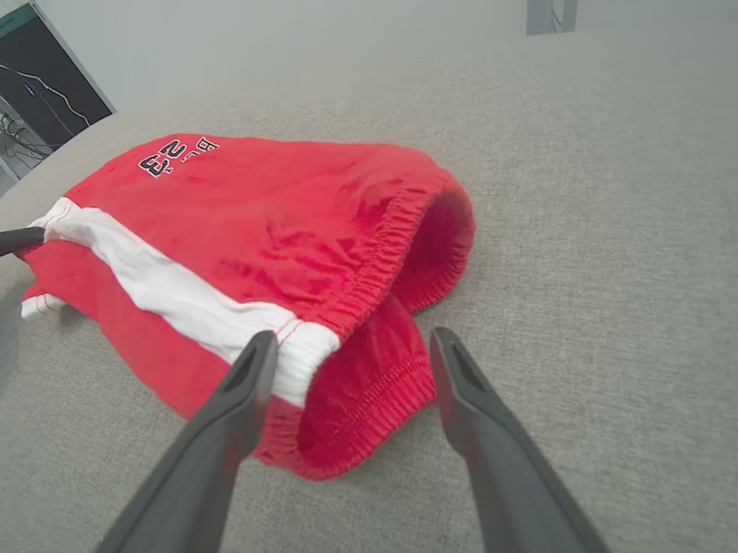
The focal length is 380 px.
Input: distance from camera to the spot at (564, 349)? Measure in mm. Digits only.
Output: 141
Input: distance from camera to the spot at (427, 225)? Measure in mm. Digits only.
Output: 150
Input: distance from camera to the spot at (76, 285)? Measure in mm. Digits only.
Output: 204
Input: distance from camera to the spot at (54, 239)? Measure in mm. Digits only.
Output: 228
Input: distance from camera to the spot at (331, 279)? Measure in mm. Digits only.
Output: 126
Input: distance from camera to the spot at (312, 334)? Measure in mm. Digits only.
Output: 108
